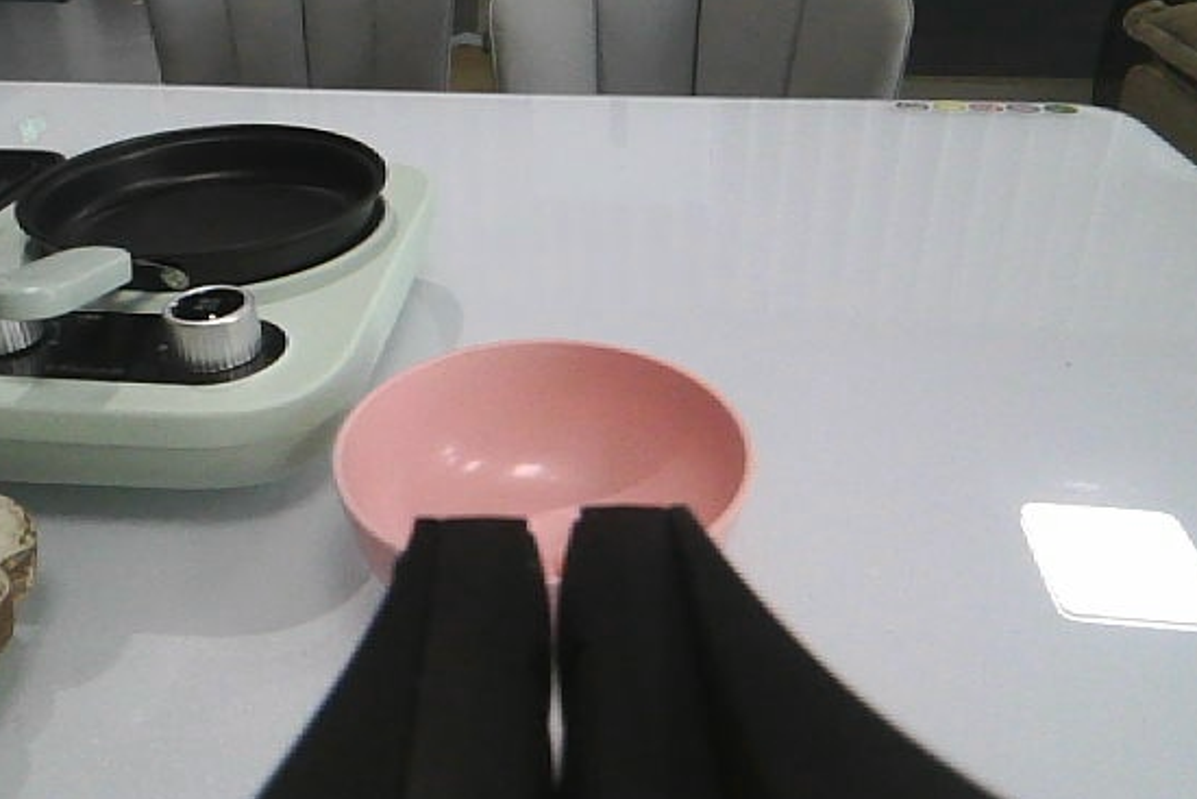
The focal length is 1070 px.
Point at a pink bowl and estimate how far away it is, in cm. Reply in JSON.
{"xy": [521, 429], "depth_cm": 39.6}
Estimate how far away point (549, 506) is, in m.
0.39
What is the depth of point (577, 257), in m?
0.60
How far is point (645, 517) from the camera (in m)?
0.11
